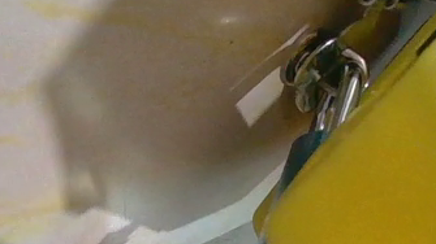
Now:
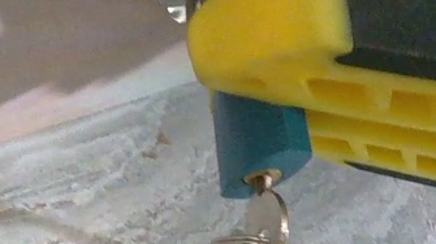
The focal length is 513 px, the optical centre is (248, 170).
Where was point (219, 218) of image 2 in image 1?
out of view
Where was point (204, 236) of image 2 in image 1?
out of view
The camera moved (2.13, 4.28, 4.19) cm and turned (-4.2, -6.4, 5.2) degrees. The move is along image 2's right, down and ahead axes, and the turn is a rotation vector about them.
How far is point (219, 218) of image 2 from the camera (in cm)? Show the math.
In image 1: out of view, so can't triangulate
Estimated depth ≈ 15.6 cm
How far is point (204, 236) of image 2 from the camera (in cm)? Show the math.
In image 1: out of view, so can't triangulate
Estimated depth ≈ 15.1 cm
